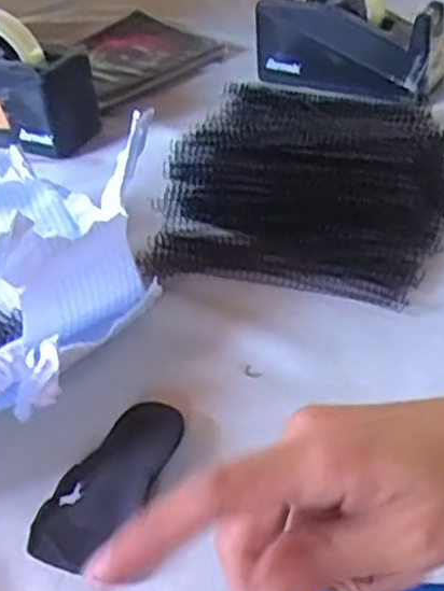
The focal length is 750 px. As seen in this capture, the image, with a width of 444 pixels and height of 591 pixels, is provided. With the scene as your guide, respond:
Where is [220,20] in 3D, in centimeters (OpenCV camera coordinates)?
(-0.2, -37.6, 106.0)

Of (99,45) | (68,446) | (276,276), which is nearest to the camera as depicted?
(68,446)

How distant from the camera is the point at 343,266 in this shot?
0.582 m

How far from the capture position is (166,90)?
904mm

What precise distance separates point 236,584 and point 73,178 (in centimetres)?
59.0

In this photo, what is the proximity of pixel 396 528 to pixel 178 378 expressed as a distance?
12.16 inches

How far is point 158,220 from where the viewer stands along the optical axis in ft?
2.152

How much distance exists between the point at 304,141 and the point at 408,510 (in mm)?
460

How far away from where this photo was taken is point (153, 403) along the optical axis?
48.1 centimetres

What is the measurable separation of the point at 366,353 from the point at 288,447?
31.0cm

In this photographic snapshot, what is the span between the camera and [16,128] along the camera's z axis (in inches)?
30.26

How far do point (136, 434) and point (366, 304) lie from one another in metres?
0.202

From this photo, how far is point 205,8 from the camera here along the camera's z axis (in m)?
1.117

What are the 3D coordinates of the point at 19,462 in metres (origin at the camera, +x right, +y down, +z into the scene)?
(-0.126, 0.105, 0.468)

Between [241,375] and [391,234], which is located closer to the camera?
[241,375]

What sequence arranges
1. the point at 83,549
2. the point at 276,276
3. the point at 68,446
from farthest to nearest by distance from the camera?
the point at 276,276 > the point at 68,446 > the point at 83,549

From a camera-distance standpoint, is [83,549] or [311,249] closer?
[83,549]

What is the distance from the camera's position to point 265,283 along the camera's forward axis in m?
0.587

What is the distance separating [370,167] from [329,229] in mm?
58

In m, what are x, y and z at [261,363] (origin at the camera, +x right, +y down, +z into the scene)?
(0.027, 0.047, 0.520)

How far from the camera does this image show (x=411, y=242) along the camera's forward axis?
1.938 feet

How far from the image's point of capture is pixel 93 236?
1.662ft

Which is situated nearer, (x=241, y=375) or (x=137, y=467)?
(x=137, y=467)
